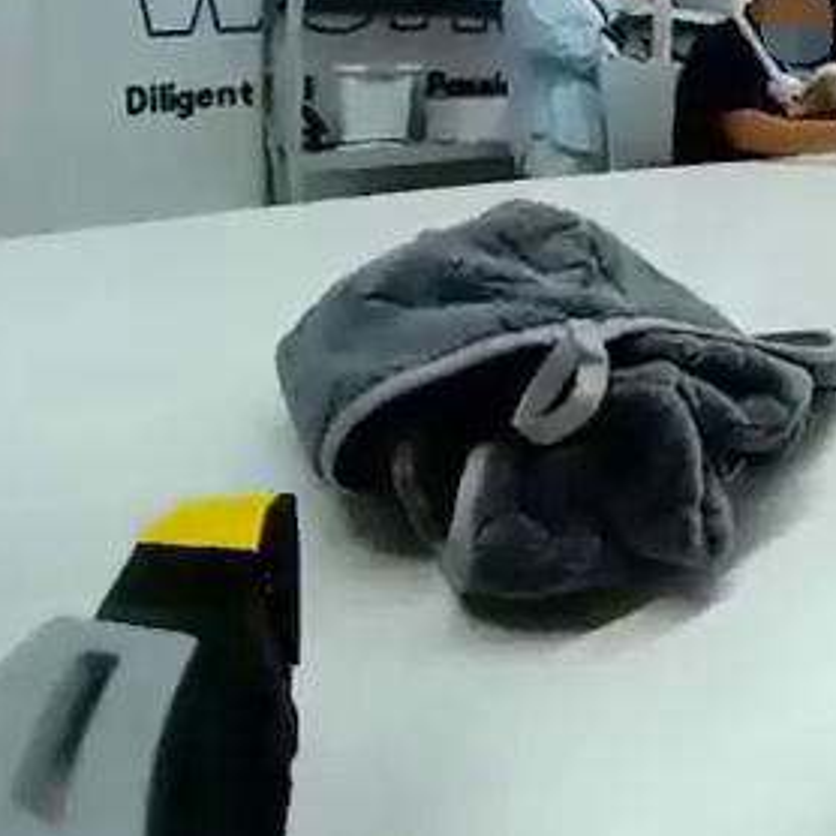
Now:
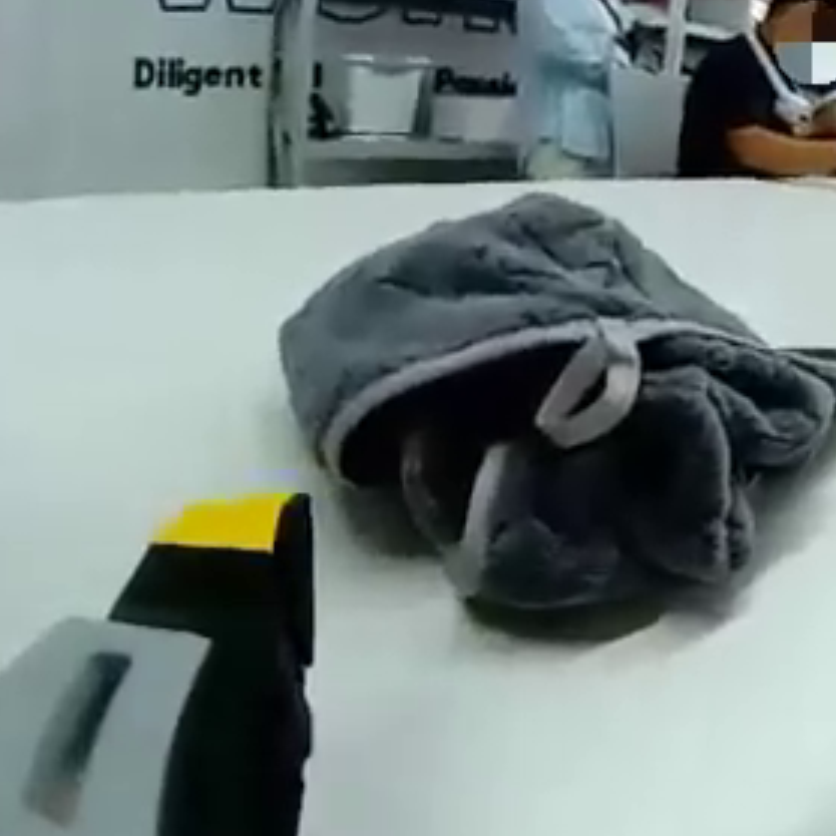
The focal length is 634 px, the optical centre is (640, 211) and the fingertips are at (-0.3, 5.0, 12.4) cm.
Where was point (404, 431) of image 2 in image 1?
[394, 437]
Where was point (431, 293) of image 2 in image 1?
[415, 304]
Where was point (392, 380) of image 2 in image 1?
[380, 389]
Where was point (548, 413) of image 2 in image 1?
[524, 413]
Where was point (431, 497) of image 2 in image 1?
[422, 498]
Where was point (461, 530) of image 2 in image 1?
[448, 527]
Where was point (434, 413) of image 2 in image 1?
[421, 418]
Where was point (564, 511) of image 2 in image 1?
[545, 505]
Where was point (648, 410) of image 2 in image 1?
[616, 406]
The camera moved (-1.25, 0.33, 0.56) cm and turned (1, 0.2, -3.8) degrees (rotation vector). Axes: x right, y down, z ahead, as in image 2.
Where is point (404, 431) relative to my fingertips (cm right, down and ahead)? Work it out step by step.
In image 1: (394, 437)
Lens distortion: too large to triangulate
Estimated depth ~ 17.1 cm
Right of the camera ~ -7.0 cm
Down from the camera ~ 6.5 cm
Offset = (right, down, depth) - fingertips = (-7.0, 6.5, 17.1) - (-0.3, 5.0, 12.4) = (-6.7, 1.5, 4.7) cm
If I closed now, would that point be between the fingertips? no
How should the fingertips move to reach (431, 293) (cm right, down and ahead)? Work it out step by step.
In image 1: (415, 304)
Lens distortion: too large to triangulate
Estimated depth ~ 20.6 cm
Right of the camera ~ -7.1 cm
Down from the camera ~ 2.8 cm
Offset = (right, down, depth) - fingertips = (-7.1, 2.8, 20.6) - (-0.3, 5.0, 12.4) = (-6.8, -2.2, 8.2) cm
If I closed now, would that point be between the fingertips? no
